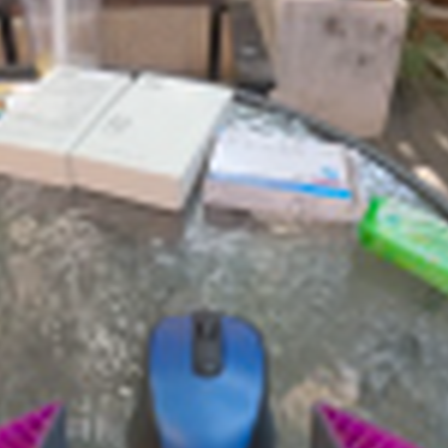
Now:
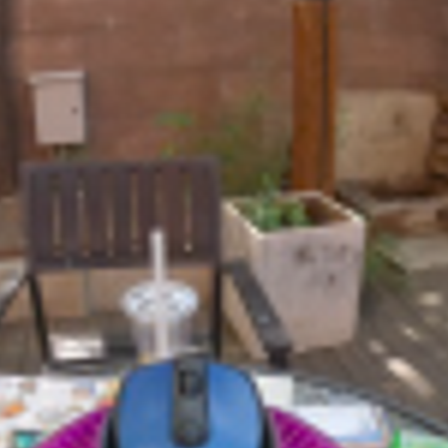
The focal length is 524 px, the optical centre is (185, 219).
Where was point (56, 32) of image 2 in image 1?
out of view
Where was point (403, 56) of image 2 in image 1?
out of view
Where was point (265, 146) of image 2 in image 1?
out of view
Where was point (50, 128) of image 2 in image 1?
out of view
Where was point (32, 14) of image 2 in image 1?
out of view
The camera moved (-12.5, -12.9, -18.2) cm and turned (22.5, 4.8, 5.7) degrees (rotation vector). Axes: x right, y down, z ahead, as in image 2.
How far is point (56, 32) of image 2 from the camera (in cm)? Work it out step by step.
Match in image 1: out of view, so can't triangulate
Estimated depth ≈ 309.4 cm
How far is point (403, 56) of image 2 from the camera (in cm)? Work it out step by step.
Match in image 1: out of view, so can't triangulate
Estimated depth ≈ 342.2 cm
